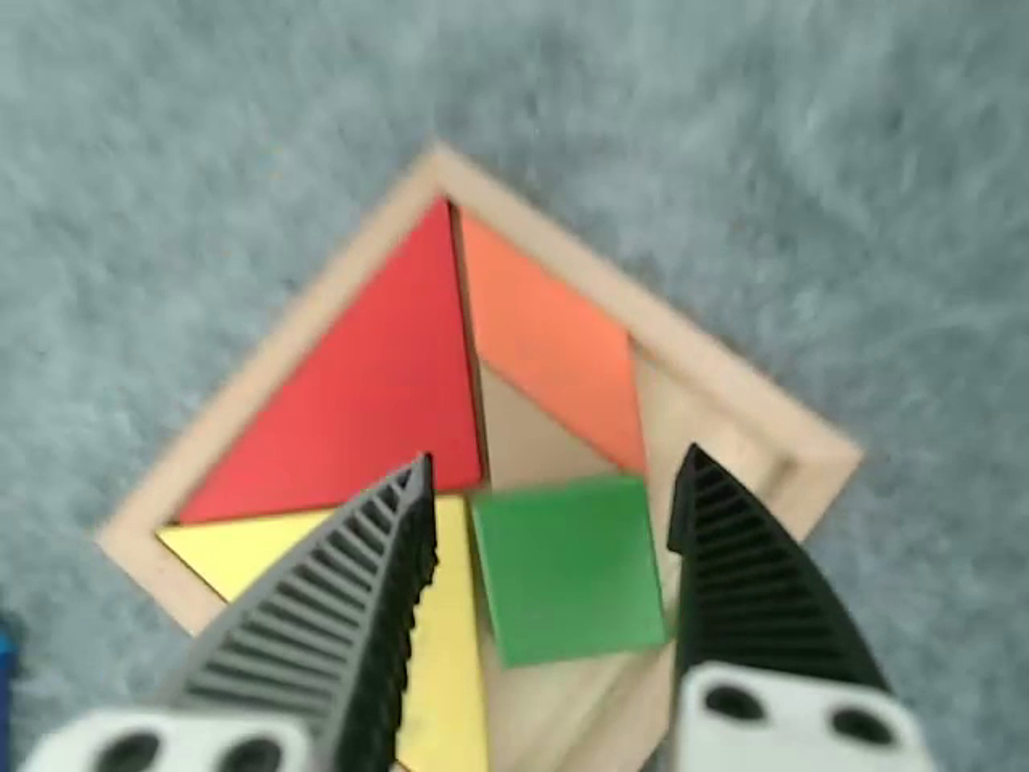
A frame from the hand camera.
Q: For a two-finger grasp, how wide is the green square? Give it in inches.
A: About 1.4 in
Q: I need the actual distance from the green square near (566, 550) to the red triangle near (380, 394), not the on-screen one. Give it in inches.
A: About 2.1 in
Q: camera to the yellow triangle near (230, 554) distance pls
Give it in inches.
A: About 6.3 in
